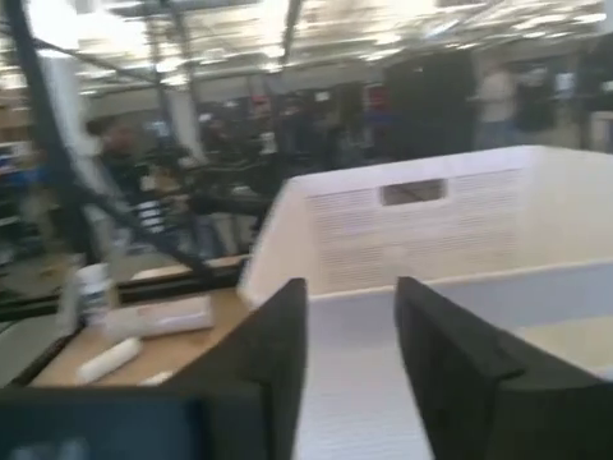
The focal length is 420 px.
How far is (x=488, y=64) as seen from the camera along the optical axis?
3.194m

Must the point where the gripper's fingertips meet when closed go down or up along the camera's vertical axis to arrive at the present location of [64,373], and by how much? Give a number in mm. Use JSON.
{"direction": "down", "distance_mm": 174}

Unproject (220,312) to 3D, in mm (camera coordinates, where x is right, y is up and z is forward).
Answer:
(-138, -133, 674)

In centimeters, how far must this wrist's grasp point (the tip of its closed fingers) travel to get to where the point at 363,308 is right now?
5.5

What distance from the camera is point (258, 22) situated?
11.067 feet

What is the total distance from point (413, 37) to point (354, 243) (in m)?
3.419

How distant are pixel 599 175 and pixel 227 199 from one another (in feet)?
2.110

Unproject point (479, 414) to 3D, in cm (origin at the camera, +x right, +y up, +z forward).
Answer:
(2.7, -2.9, 6.5)

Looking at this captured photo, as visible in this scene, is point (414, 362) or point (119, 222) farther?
point (119, 222)

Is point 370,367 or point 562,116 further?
point 562,116

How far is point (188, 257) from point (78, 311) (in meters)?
0.199

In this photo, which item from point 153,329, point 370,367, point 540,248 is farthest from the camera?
point 153,329

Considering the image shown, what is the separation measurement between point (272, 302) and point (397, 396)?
114 mm

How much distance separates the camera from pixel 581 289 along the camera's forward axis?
15.7cm

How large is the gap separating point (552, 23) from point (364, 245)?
11.958ft

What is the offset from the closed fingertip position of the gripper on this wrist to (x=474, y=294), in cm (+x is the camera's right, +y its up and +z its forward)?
(5.1, -0.6, 5.0)

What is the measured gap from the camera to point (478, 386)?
0.065 meters

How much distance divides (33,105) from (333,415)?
75.1cm

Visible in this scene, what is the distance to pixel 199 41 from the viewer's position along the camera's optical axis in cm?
335.3

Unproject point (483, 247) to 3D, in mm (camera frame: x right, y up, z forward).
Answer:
(214, -21, 496)

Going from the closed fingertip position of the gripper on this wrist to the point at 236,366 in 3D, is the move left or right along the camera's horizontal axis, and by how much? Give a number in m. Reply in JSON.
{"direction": "left", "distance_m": 0.024}

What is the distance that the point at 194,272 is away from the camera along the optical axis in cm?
78.2

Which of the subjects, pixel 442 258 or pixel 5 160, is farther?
pixel 5 160

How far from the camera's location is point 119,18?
10.563ft

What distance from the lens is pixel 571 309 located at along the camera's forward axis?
0.523ft

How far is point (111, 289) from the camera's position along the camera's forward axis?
713mm

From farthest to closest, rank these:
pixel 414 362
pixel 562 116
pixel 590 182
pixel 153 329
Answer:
pixel 562 116 → pixel 153 329 → pixel 590 182 → pixel 414 362
